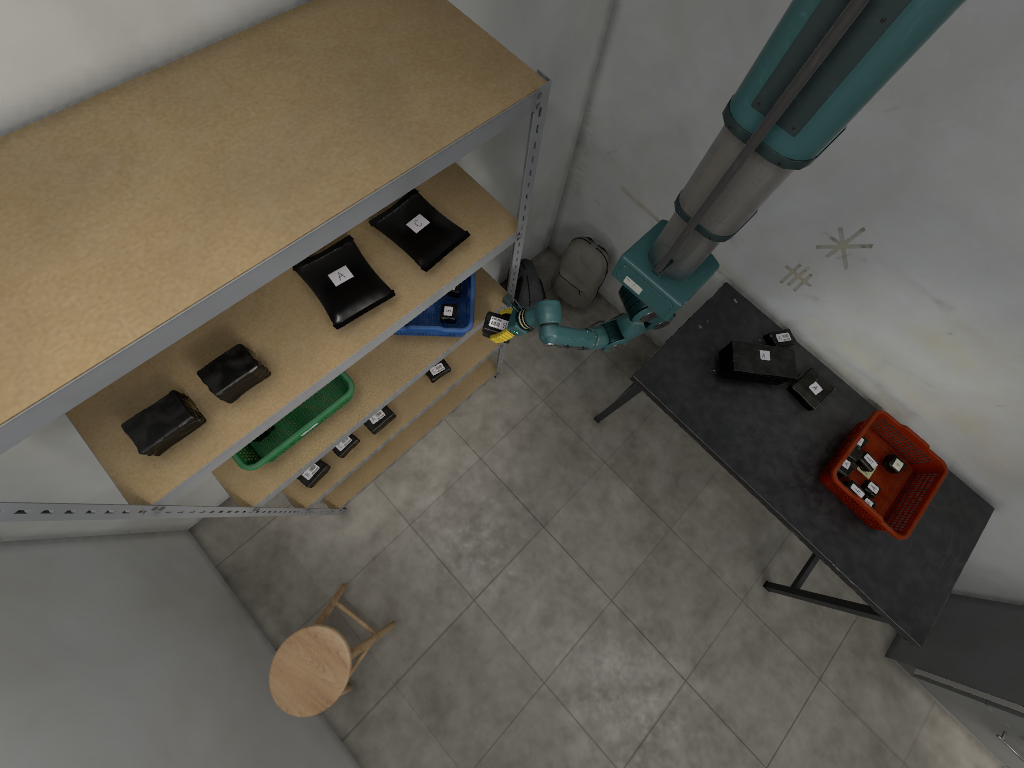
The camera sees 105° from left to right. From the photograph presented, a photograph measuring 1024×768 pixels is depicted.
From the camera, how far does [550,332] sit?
1.092 metres

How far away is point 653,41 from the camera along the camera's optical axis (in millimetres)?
1385

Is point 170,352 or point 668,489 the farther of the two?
point 668,489

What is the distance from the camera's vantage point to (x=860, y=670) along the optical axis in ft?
6.667

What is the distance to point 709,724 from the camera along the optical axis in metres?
1.902

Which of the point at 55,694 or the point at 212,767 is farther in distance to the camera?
the point at 212,767

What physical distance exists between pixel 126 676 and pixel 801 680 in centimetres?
282.8

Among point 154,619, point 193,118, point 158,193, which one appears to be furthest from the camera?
point 154,619

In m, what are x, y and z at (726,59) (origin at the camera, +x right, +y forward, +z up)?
(0.689, 1.264, 1.042)

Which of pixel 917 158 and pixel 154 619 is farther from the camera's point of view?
pixel 154 619

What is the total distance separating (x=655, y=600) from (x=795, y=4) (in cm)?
227.5

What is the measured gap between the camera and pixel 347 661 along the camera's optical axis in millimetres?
1482

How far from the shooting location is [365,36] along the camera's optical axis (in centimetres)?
75.1

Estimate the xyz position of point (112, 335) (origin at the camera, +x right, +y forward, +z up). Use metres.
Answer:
(-0.541, 0.534, 0.066)

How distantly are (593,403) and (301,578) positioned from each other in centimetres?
179.3

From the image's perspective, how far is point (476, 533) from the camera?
6.817 ft

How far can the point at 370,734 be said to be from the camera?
177.9cm

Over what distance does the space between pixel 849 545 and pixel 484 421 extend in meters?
1.674

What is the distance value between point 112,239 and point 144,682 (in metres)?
1.444

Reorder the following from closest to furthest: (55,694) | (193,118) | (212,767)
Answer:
(193,118)
(55,694)
(212,767)

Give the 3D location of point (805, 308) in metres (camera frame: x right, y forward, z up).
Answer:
(1.207, 1.620, 0.310)

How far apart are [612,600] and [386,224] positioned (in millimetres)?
2019

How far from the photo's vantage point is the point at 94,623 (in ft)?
4.086
